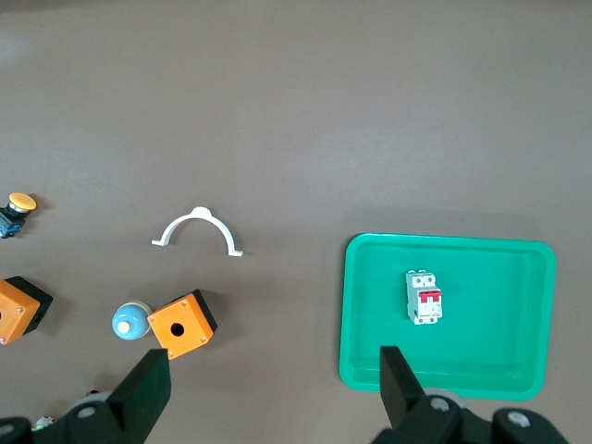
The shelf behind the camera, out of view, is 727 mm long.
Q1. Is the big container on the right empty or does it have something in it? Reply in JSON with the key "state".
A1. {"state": "has something in it"}

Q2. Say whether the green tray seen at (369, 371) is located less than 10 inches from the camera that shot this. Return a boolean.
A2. False

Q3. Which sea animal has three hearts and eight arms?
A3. An octopus

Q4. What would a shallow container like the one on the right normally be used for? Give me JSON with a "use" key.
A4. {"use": "holding or carrying small items"}

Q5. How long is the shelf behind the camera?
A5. 727 mm

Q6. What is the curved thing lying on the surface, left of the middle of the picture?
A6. It's a white, arch-shaped piece with a small flat foot at each end.

